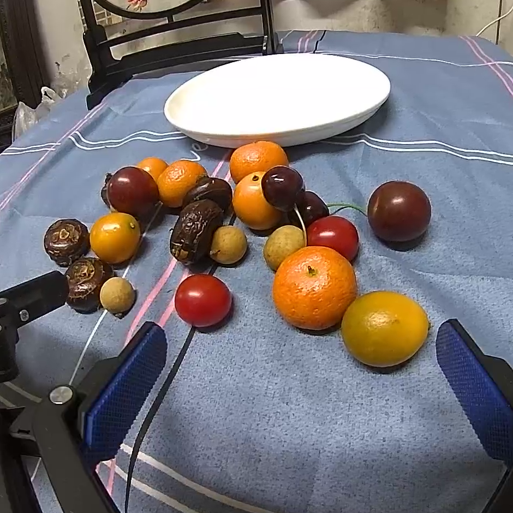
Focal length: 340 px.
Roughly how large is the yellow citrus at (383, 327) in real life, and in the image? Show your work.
True span ≈ 3.7 cm
Endpoints: (355, 359), (410, 298)
Apparent span = √((410 - 355)² + (359 - 298)²) = 82 px
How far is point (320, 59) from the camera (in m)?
0.427
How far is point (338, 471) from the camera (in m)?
0.118
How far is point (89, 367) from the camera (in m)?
0.158
